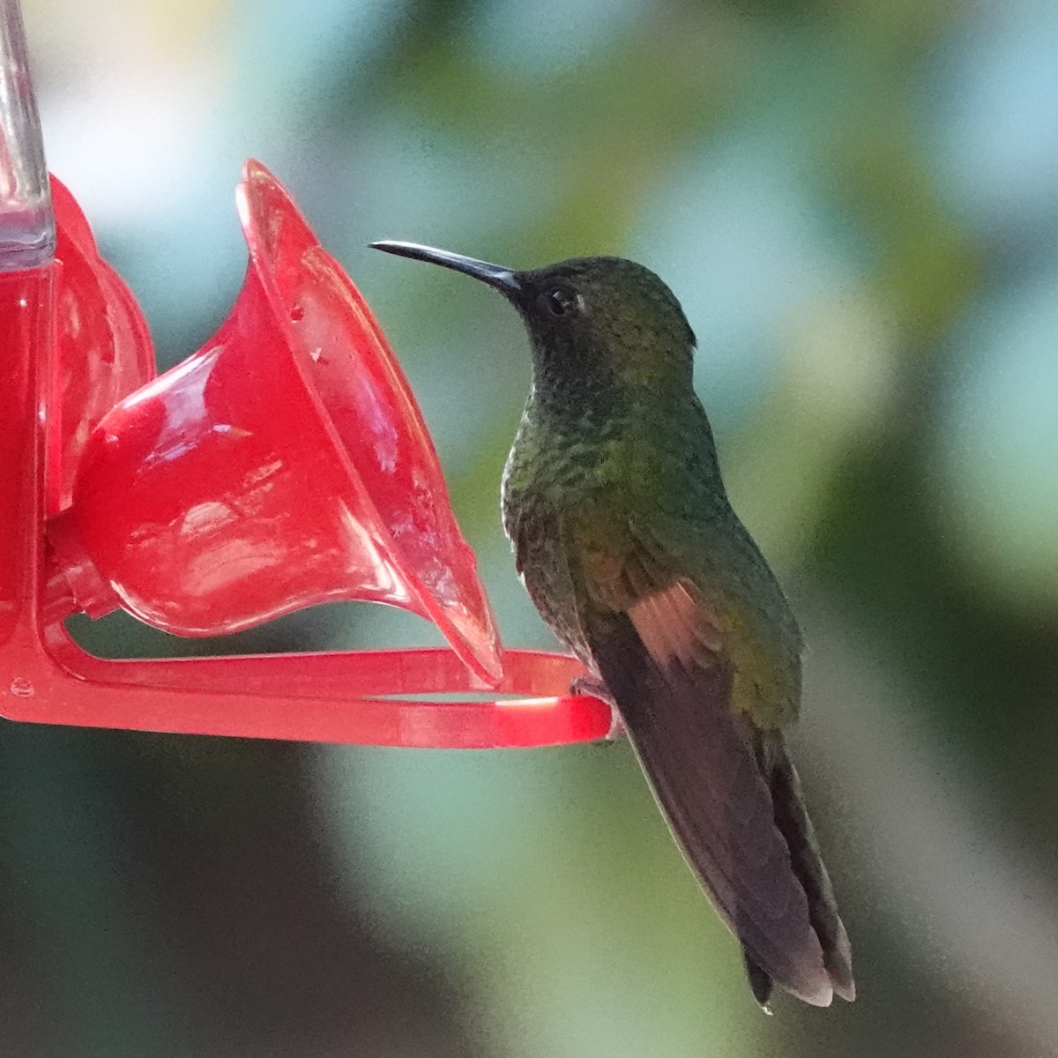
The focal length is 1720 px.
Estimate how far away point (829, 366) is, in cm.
22.0
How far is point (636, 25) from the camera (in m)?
0.22
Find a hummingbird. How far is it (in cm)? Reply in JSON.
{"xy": [667, 596], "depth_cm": 18.5}
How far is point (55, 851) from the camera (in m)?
0.23
